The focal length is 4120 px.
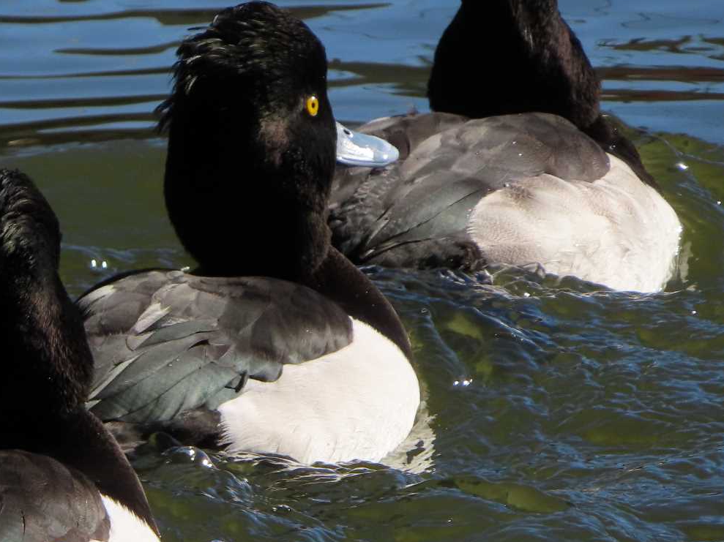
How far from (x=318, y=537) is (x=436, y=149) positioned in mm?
4241

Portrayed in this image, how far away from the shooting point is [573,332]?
1453 centimetres

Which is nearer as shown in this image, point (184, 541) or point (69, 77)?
point (184, 541)

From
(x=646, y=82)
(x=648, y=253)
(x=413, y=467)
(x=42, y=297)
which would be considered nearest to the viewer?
(x=42, y=297)

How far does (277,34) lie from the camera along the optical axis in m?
13.2

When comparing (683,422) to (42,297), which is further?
(683,422)

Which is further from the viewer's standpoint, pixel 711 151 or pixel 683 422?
pixel 711 151

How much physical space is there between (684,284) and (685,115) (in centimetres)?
365

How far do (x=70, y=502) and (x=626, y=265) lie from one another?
5.69 m

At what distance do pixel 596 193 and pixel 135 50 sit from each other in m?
5.73

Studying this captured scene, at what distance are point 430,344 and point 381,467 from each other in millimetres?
1663

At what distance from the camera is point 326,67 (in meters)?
13.9

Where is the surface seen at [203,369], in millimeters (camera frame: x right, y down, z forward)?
(-474, 293, 12297)

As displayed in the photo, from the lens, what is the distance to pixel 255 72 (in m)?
13.1

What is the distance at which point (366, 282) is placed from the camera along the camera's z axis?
549 inches

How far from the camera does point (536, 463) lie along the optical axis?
41.4ft

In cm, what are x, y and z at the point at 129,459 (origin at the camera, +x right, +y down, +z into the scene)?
(-68, 56, 1212)

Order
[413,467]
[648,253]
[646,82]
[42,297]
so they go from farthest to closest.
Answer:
[646,82], [648,253], [413,467], [42,297]

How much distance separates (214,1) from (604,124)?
5.14 m

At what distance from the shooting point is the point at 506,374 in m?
13.9

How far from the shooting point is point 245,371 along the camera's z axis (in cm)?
1244

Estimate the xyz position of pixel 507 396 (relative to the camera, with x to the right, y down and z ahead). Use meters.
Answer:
(0.48, 0.41, 13.61)

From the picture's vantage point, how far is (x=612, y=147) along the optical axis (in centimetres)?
1696
